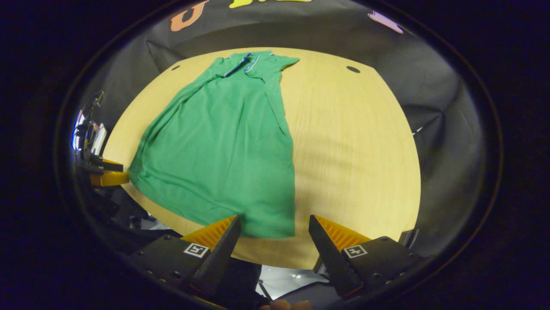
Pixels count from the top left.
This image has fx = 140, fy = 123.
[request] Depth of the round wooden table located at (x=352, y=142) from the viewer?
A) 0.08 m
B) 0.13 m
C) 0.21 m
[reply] C) 0.21 m
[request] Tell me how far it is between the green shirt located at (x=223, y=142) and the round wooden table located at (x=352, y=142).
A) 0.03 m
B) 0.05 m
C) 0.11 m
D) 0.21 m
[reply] D) 0.21 m
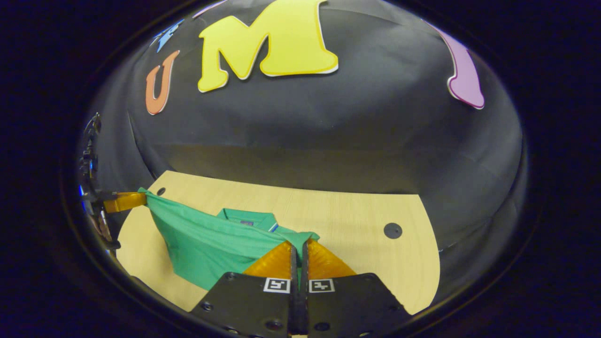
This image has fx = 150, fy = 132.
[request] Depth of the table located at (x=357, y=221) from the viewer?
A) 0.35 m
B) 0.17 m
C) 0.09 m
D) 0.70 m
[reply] A) 0.35 m
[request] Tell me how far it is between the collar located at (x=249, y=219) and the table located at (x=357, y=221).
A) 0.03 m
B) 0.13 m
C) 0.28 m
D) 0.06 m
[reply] C) 0.28 m
